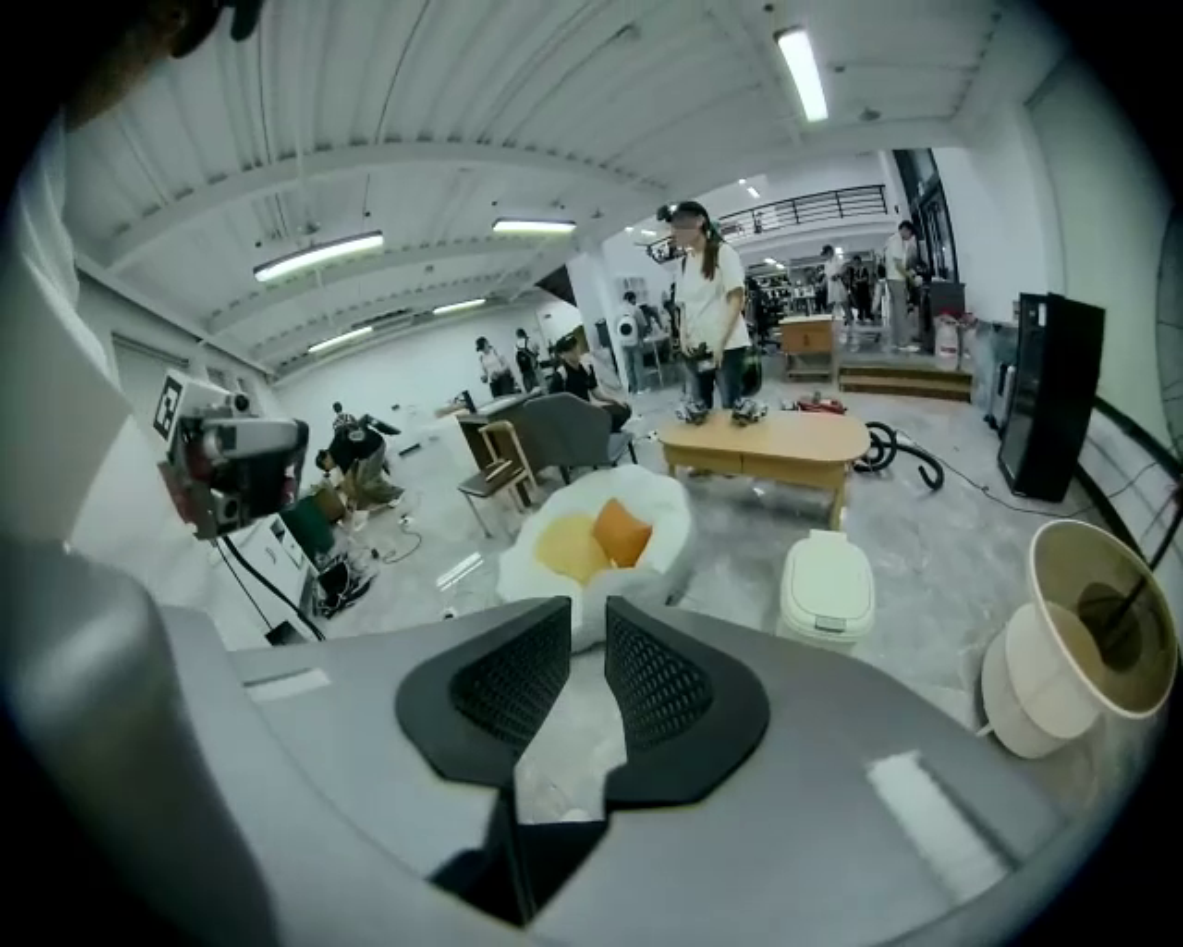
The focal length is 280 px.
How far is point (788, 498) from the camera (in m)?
1.337
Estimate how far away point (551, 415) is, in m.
1.294
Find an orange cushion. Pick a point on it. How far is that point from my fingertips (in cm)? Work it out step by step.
Where the fingertips would meet: at (574, 598), depth ≈ 10.7 cm
Orange cushion: at (618, 531), depth ≈ 104.2 cm
Forward = object depth - fingertip depth = 104.2 - 10.7 = 93.5 cm
Right of the fingertips ≈ 10.9 cm
Down from the fingertips ≈ 19.2 cm
Straight-line distance = √(forward² + right² + down²) = √(93.5² + 10.9² + 19.2²) = 96.1 cm
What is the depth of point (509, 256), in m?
3.955
